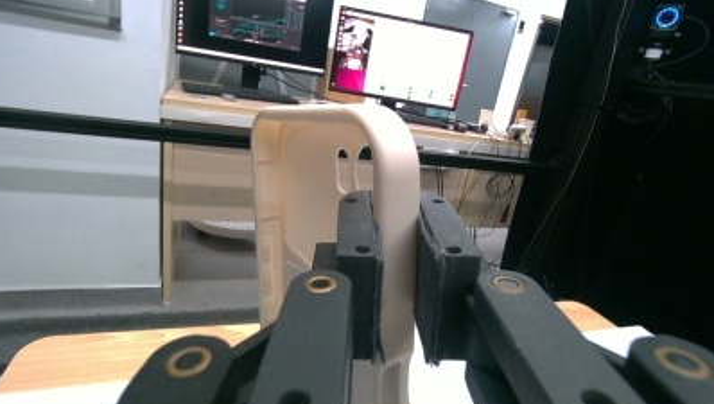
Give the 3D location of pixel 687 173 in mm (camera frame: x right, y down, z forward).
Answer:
(1046, -91, 1231)

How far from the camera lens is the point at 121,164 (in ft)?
4.00

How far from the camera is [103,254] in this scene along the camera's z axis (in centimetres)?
129.8

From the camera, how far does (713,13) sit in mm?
1172

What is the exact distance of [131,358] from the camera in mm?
404

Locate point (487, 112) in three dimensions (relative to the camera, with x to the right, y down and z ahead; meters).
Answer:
(0.723, -0.500, 2.168)

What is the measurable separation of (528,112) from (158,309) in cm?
195.3

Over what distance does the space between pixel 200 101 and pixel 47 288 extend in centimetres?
80.7

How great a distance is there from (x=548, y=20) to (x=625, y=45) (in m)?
4.60

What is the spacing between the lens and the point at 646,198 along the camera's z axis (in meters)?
1.36

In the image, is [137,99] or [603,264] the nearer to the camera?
[137,99]

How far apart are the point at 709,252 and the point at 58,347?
5.133 ft

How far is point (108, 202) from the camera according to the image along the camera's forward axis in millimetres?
1244

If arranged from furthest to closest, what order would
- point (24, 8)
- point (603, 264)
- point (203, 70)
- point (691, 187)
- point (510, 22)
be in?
point (510, 22), point (203, 70), point (603, 264), point (691, 187), point (24, 8)

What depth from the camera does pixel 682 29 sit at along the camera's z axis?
1231mm

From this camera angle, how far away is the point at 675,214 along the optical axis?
126.5 centimetres

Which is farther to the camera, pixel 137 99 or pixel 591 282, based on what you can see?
pixel 591 282

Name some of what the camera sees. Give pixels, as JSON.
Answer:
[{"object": "panel", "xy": [330, 157]}]
